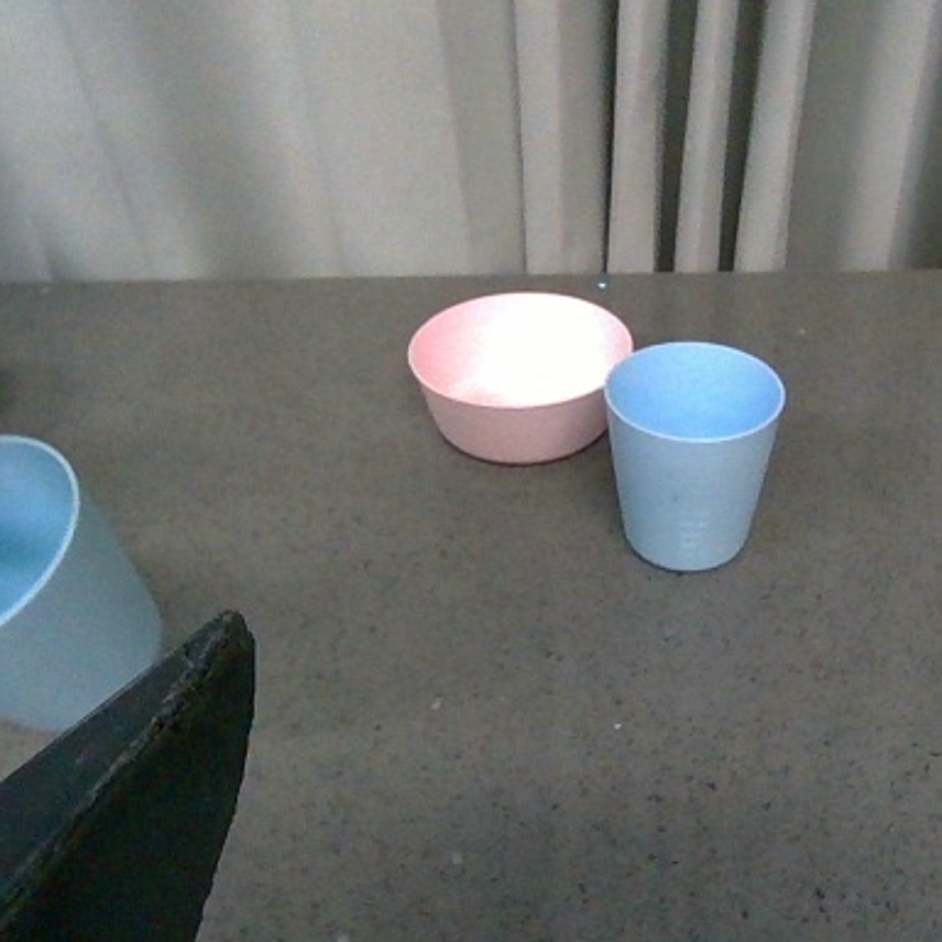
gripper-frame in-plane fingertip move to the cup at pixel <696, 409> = 4.9 cm right, 15.8 cm down.
